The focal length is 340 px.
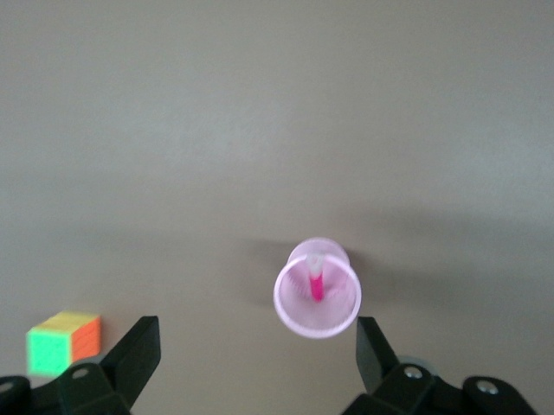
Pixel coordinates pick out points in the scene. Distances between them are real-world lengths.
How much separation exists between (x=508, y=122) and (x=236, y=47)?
34.5cm

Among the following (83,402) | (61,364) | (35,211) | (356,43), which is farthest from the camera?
(35,211)

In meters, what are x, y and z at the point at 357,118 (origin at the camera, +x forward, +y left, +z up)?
(0.417, -0.098, 0.116)

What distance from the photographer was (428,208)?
1.375 feet

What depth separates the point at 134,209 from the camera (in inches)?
18.34

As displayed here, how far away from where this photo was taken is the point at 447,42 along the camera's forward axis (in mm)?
395

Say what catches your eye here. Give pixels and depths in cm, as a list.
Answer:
- pink marker (318, 282): 38.3 cm
- coloured cube (63, 342): 43.6 cm
- pink cup (318, 300): 42.8 cm

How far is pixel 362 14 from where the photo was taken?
40.3 centimetres

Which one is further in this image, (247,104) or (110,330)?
(110,330)

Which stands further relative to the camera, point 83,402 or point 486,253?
point 486,253

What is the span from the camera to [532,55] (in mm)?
386

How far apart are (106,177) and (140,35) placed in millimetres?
195

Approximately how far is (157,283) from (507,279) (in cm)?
46.3

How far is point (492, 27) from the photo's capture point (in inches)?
15.26

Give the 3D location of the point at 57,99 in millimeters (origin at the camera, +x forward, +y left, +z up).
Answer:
(461, 308, 155)

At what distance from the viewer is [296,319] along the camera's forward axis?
370 mm

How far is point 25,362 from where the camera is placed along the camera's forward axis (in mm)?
515

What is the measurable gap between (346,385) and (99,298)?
37.3 cm
